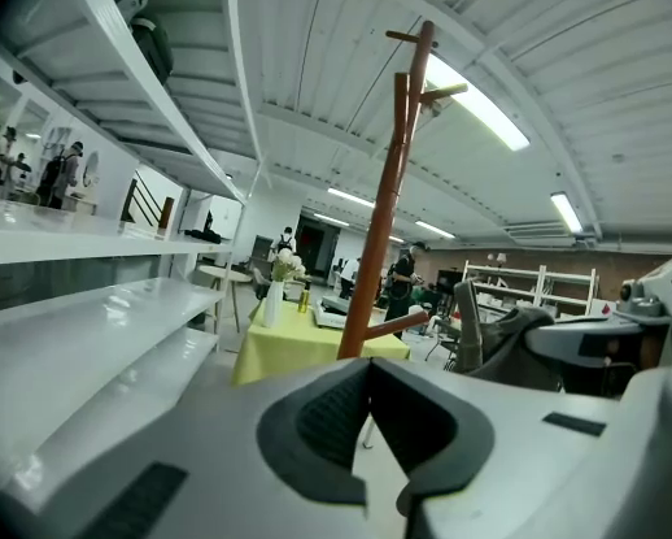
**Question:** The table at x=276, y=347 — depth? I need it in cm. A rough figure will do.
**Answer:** 77cm

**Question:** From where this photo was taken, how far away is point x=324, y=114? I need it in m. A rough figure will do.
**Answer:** 2.00m

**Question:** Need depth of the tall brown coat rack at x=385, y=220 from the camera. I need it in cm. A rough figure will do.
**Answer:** 24cm

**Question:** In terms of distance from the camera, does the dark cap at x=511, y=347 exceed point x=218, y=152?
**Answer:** Nope

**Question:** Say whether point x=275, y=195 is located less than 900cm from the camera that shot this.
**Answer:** Yep

